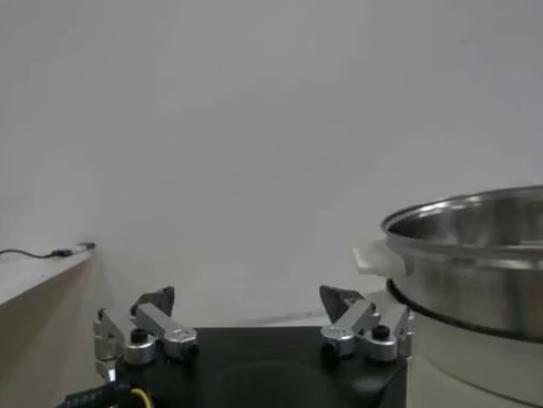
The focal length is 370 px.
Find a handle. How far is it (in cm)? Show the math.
Location: (377, 261)
Opposite edges: (357, 266), (399, 256)
Apparent span = sqrt((399 - 357)^2 + (266 - 256)^2) = 43 px
True span ≈ 4.2 cm
Depth = focal length * true span / apparent span = 370 * 4.2 / 43 = 36.1 cm
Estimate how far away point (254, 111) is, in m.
0.690
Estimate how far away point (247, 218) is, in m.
0.715
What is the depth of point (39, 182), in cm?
73.6
